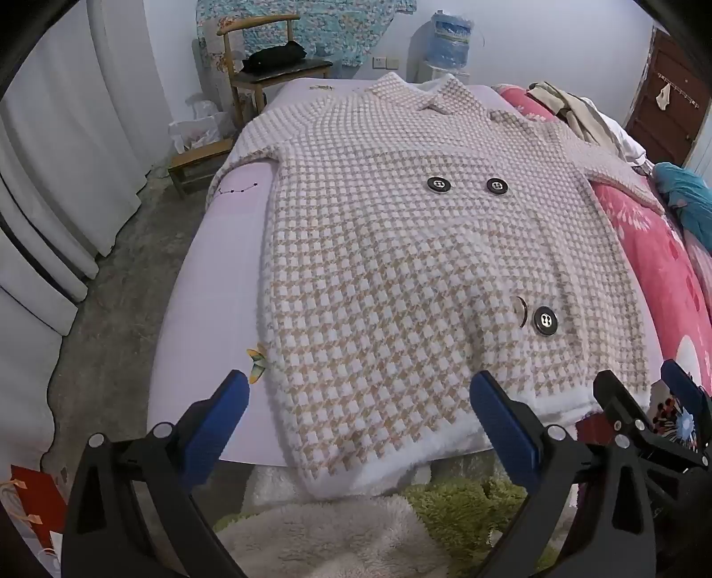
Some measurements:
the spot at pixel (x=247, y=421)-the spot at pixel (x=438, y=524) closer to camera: the spot at pixel (x=438, y=524)
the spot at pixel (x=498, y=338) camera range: 0.164 m
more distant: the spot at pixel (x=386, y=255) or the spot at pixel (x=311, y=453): the spot at pixel (x=386, y=255)
